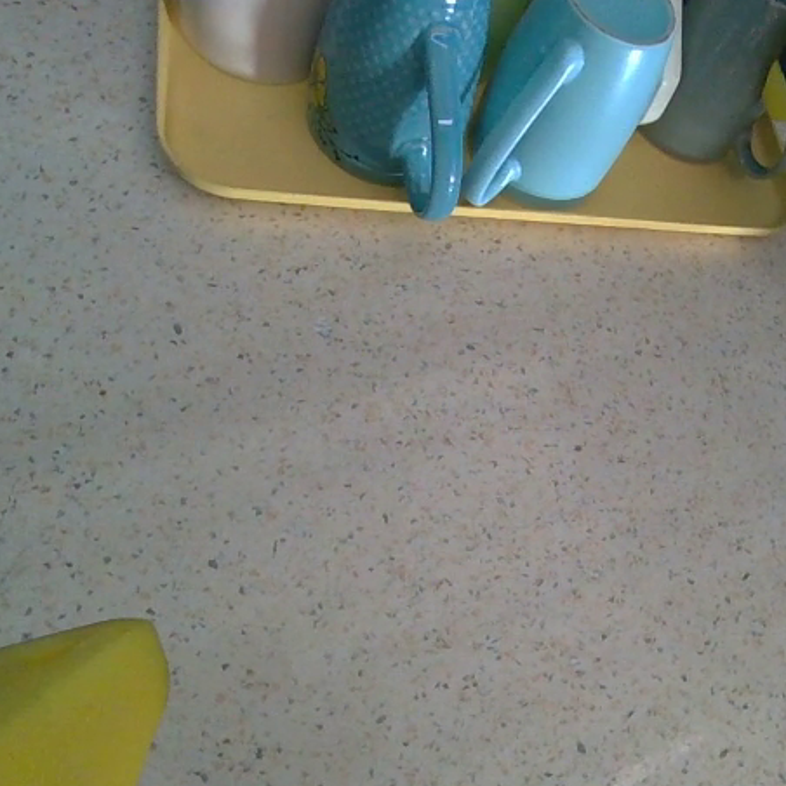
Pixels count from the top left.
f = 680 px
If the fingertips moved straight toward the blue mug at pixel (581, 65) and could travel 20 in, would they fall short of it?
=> no
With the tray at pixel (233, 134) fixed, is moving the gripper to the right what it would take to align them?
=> no
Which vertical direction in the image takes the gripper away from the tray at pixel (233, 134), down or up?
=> down
